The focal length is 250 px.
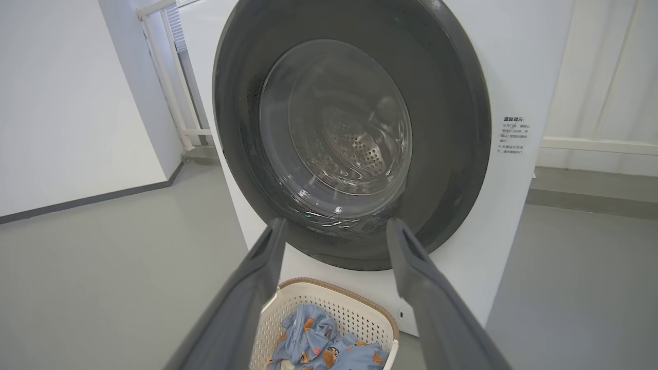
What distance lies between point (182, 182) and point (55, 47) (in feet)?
2.773

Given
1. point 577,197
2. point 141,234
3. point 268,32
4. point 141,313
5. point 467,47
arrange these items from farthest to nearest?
1. point 141,234
2. point 577,197
3. point 141,313
4. point 268,32
5. point 467,47

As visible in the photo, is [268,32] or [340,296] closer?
[268,32]

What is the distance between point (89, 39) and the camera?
1.084 m

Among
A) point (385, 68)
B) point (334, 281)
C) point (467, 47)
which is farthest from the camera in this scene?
point (334, 281)

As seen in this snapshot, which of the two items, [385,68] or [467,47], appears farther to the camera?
[385,68]

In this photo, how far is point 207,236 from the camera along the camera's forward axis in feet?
3.257

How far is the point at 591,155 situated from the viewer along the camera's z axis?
955 millimetres

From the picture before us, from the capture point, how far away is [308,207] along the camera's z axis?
0.498 m

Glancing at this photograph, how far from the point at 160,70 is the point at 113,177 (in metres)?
0.735

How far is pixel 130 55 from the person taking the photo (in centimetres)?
125.6

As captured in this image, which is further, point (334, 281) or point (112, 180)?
point (112, 180)

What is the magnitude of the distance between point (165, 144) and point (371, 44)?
1.657 meters

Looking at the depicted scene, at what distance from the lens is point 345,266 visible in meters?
0.470

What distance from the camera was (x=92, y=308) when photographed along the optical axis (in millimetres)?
705

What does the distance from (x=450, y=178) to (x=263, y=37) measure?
32.7cm

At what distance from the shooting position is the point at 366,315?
49.8cm

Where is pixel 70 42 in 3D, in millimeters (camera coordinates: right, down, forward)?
(-1144, -641, 1066)

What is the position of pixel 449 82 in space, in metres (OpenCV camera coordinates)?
(0.129, -0.107, 0.260)

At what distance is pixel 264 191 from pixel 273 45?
10.53 inches

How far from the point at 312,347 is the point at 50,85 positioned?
1608 mm

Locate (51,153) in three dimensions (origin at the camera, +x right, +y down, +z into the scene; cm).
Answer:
(-139.6, -16.1, 122.5)

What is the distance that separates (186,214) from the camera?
1170 millimetres
